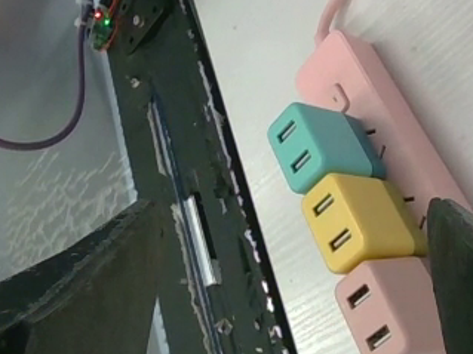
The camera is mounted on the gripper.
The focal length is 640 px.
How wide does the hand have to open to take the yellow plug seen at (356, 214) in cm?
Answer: 4.4 centimeters
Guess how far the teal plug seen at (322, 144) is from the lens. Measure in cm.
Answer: 28.6 centimeters
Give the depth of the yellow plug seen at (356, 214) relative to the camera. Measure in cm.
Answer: 26.3 centimeters
